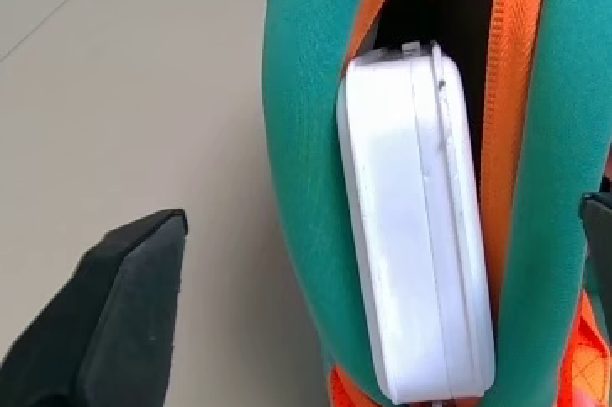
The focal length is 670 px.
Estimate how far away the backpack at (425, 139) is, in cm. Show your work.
Physical size: about 7.9 cm
Edges: (268, 133), (608, 147)
Size in pixels = sqrt((608 - 268)^2 + (147 - 133)^2) = 340 px
Depth = focal length * physical size / size in pixels = 670 * 7.9 / 340 = 15.6 cm
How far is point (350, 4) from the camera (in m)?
0.15
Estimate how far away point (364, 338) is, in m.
0.18
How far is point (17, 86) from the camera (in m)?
0.46
